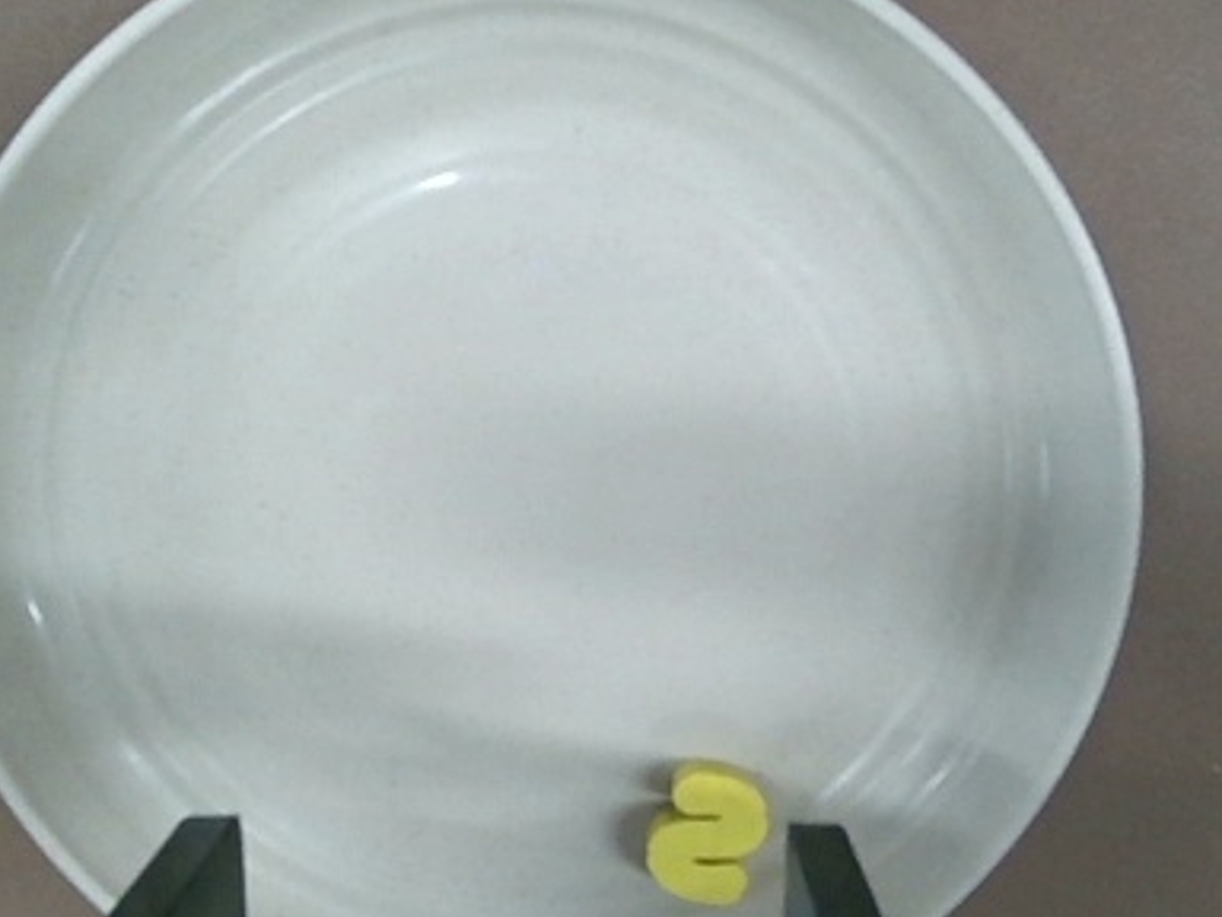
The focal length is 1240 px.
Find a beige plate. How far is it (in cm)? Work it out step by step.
Pixel: (536, 300)
Edges: (20, 135), (1034, 818)
Span in pixels = sqrt((1034 - 20)^2 + (818 - 135)^2) = 1223 px
True span ≈ 19.6 cm
Distance from the camera = focal length * true span / span in pixels = 1240 * 19.6 / 1223 = 19.9 cm
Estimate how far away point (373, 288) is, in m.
0.209
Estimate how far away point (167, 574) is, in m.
0.217
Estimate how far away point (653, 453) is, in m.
0.216
